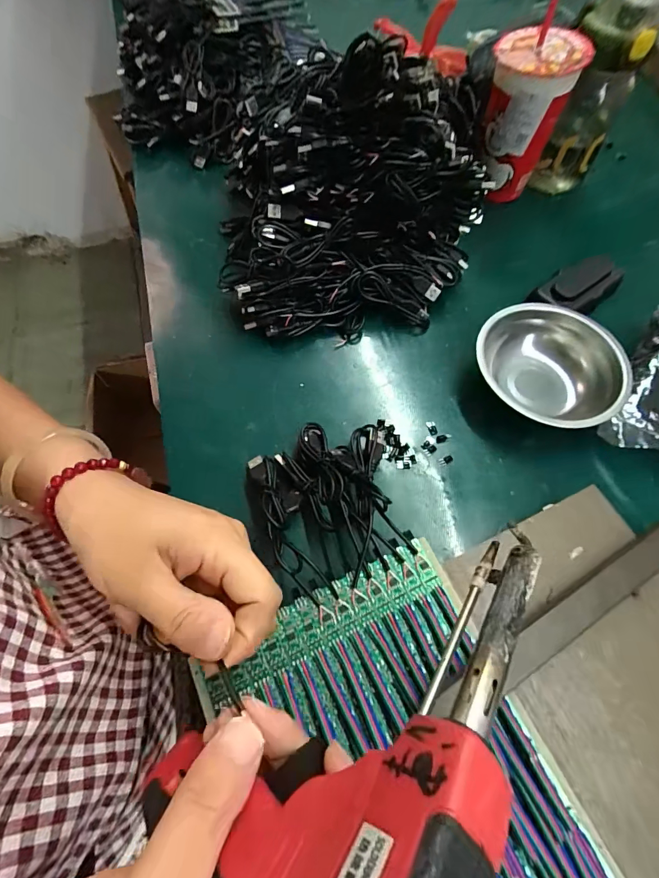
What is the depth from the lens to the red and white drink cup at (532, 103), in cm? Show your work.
Edges: (576, 30), (487, 200)
Real size across the line of sight ≈ 21.8 cm
Apparent size = √((576 − 487)² + (200 − 30)²) = 192 px
Focal length ≈ 400 px
Depth = focal length × real size ÷ apparent size = 400 × 21.8 ÷ 192 = 45.4 cm
